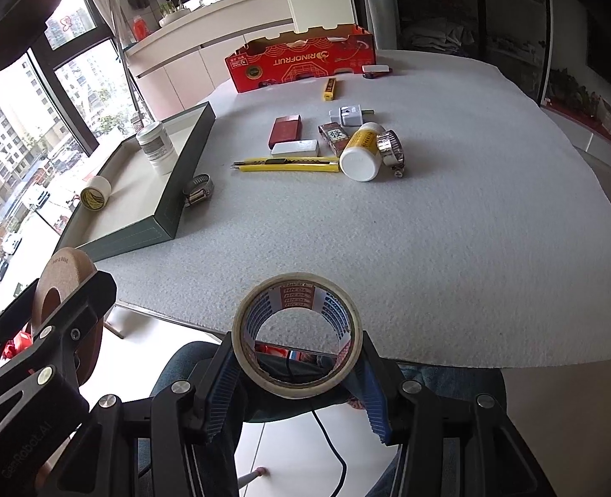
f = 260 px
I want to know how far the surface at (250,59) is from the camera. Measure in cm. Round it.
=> Estimated at 40 cm.
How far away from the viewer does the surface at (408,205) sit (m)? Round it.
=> Maybe 0.20 m.
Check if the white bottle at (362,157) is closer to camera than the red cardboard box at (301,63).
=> yes
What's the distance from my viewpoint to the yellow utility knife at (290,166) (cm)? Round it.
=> About 25 cm.
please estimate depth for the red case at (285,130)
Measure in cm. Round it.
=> That's 29 cm.
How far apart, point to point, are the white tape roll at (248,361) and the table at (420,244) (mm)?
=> Straight line: 147 mm.
